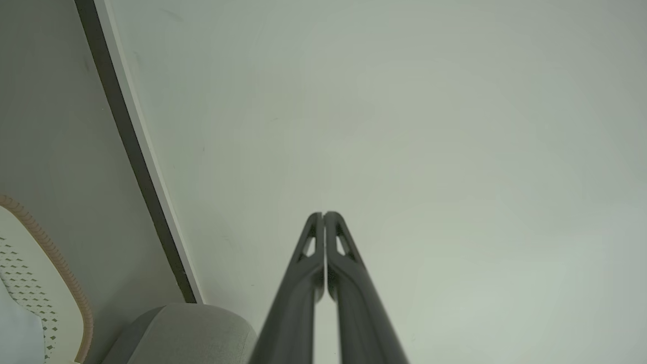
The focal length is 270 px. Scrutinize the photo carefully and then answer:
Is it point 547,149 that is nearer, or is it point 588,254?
point 547,149

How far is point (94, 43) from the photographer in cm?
55.5

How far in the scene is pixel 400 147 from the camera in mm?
661

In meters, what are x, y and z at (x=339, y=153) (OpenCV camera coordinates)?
(0.040, -0.070, 0.668)

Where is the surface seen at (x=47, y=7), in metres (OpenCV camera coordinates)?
(-0.499, -0.318, 0.462)

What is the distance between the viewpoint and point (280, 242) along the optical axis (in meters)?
0.795

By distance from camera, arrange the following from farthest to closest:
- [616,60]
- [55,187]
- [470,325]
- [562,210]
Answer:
[470,325]
[562,210]
[616,60]
[55,187]

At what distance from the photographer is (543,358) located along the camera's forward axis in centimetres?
103.7

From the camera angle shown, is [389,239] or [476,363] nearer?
[389,239]

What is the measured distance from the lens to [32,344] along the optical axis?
0.354 metres

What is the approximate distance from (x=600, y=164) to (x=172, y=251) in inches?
47.23

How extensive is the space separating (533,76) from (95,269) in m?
1.041

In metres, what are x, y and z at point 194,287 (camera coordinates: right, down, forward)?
(-0.435, 0.353, 0.875)

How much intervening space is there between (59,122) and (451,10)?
2.560ft

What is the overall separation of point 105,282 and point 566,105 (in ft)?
3.698

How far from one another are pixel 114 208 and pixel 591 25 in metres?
1.109

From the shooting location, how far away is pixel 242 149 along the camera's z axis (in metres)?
0.664

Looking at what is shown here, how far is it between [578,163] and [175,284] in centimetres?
121.4

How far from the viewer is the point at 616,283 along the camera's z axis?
84.6 centimetres

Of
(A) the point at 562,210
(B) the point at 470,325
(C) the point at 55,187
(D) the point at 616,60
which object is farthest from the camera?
(B) the point at 470,325

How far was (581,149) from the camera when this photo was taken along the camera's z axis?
0.649 meters

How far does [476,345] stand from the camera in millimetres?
1002
